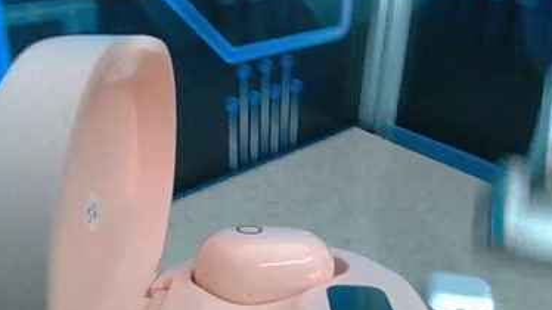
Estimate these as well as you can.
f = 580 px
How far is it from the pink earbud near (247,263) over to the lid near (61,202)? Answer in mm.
36

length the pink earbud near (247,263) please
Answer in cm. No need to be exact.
2

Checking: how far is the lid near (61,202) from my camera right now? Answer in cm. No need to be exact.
5

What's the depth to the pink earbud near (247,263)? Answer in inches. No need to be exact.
3

